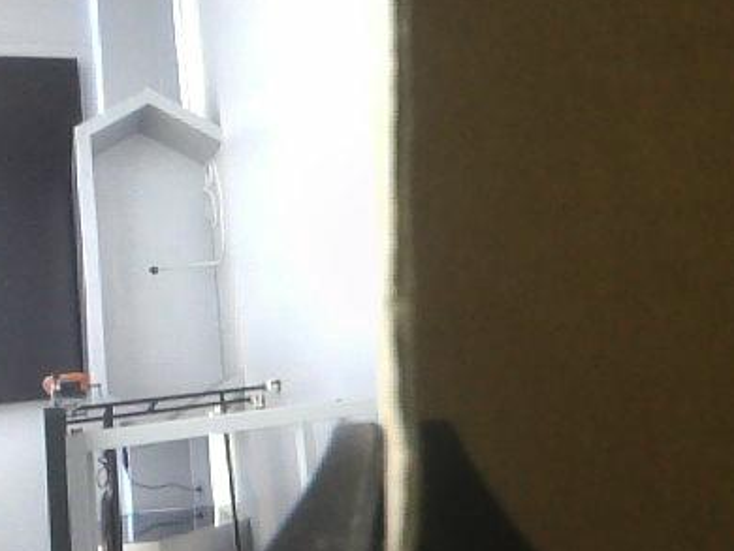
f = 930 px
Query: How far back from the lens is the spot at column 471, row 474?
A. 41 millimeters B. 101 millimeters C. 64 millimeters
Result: B
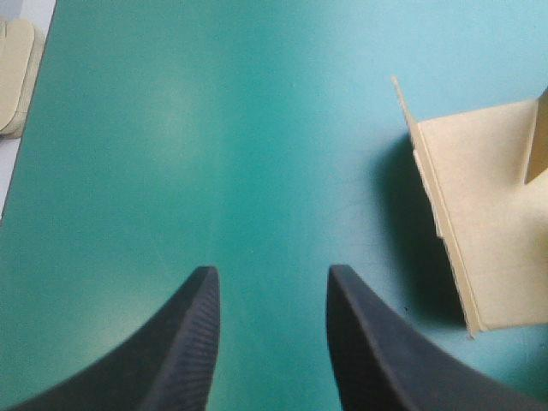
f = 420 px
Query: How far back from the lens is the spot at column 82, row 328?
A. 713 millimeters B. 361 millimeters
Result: B
